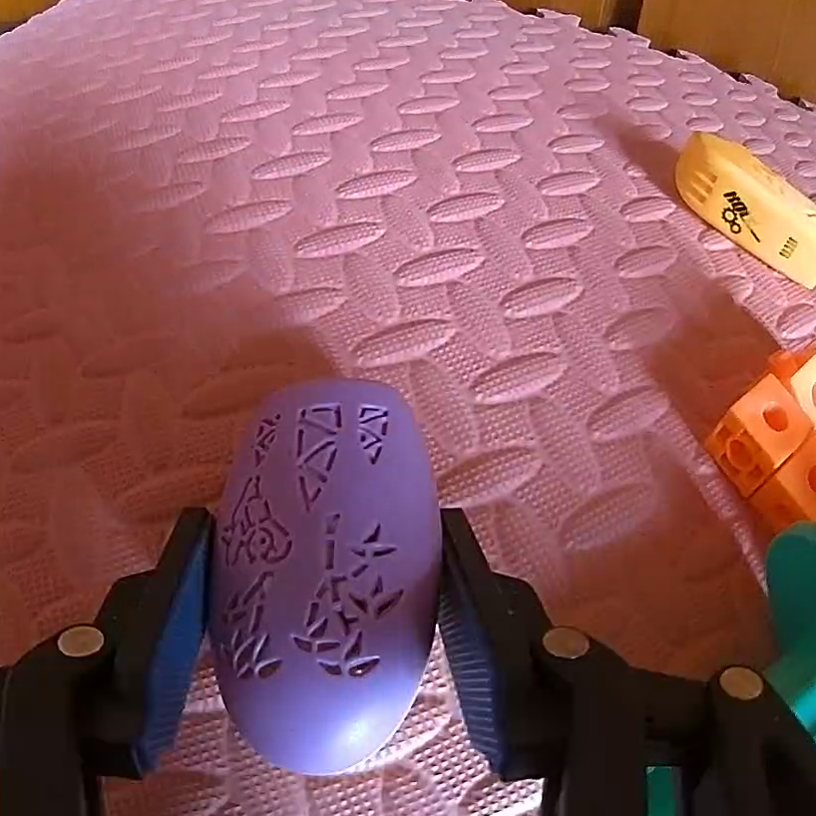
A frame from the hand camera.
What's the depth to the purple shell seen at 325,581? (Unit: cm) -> 9.3 centimetres.
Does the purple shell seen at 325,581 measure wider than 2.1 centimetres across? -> Yes
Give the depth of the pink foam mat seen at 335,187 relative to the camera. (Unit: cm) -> Its depth is about 20.1 centimetres.
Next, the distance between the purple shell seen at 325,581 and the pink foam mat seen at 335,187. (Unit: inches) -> About 5.6 inches.
